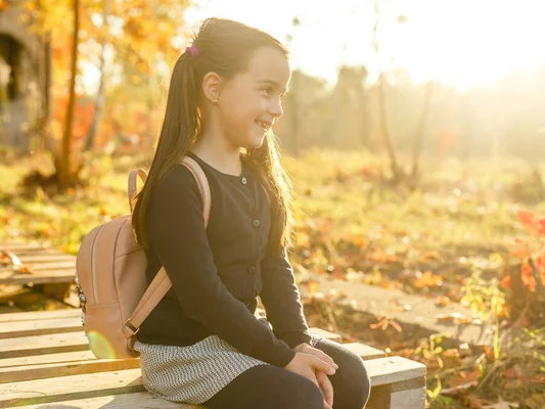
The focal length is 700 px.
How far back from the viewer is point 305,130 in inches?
1608

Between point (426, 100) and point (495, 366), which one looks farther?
point (426, 100)

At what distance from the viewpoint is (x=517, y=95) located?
26.8 metres

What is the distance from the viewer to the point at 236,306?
203 cm

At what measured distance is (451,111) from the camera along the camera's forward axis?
33406 mm

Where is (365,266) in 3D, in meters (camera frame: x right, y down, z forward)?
(0.81, 0.54, 6.04)

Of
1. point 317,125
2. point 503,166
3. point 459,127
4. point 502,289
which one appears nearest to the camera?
point 502,289

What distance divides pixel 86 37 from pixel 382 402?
11883mm

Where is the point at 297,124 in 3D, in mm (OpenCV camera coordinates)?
(661, -2163, 18779)

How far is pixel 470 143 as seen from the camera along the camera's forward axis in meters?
30.5

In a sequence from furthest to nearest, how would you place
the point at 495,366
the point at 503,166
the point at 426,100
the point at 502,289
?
the point at 503,166, the point at 426,100, the point at 502,289, the point at 495,366

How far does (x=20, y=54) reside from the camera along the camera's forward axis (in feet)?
60.5

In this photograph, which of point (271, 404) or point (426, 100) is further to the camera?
point (426, 100)

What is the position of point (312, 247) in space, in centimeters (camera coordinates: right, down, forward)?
(38, 41, 656)

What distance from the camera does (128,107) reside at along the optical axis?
39.7 meters

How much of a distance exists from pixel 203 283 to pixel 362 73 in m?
12.6

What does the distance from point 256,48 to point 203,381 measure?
1.03 meters

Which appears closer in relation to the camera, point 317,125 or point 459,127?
point 459,127

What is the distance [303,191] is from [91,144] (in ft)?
33.5

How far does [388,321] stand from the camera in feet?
12.2

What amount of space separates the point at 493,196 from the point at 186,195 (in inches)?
400

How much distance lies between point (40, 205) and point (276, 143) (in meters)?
6.22

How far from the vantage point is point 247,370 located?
2.00 m
